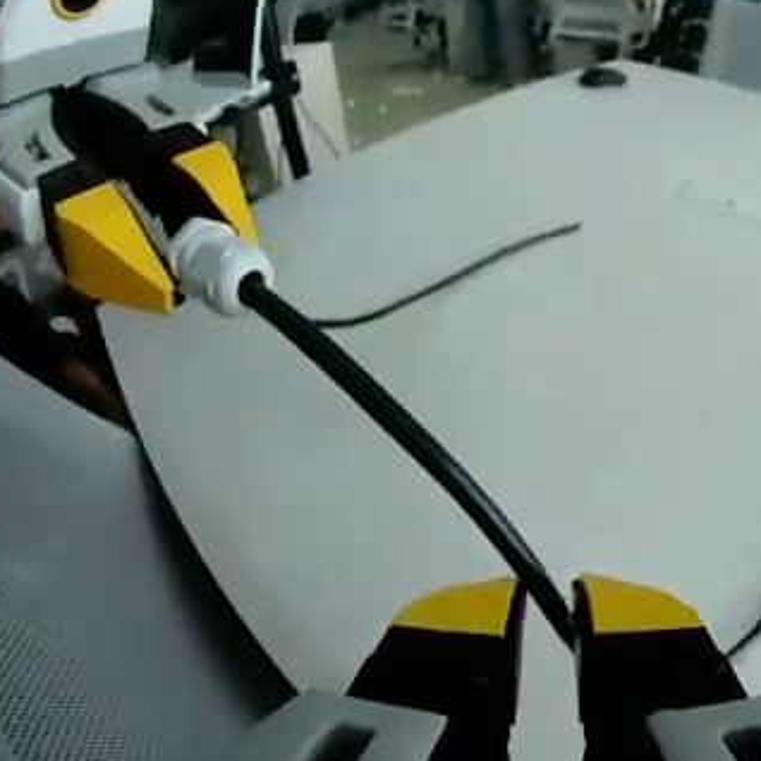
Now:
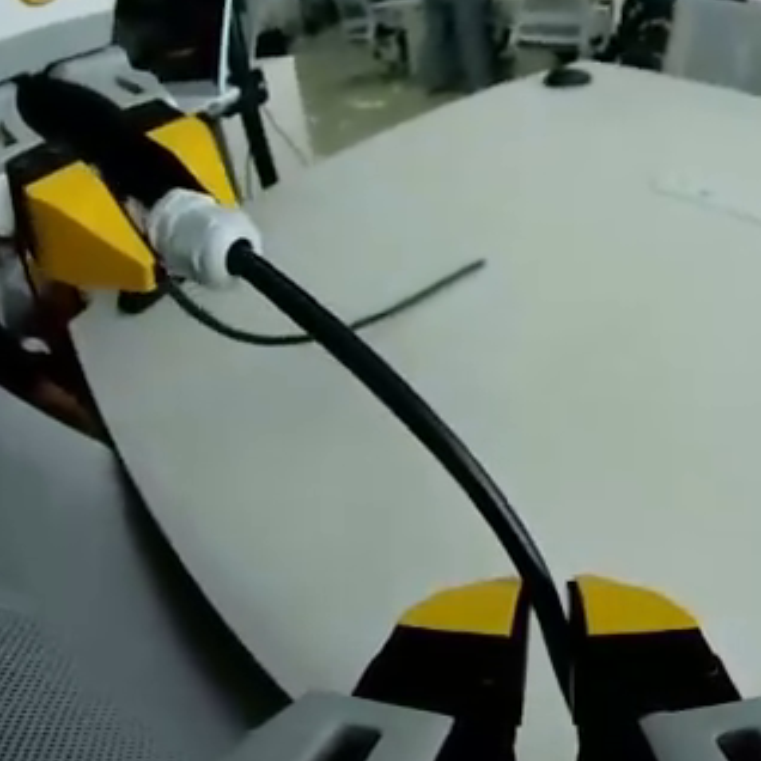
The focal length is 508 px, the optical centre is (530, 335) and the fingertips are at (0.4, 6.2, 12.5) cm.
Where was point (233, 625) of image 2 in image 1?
[240, 611]
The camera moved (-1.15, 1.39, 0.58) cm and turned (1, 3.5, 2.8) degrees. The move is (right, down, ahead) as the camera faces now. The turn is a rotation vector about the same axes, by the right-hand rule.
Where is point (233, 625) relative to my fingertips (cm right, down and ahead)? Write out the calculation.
Same point in image 1: (240, 611)
Lens distortion: too large to triangulate
Depth ~ 20.5 cm
Right of the camera ~ -16.0 cm
Down from the camera ~ 15.6 cm
From the fingertips = (right, down, depth) - fingertips = (-16.0, 15.6, 20.5) - (0.4, 6.2, 12.5) = (-16.4, 9.4, 8.0) cm
Between the fingers? no
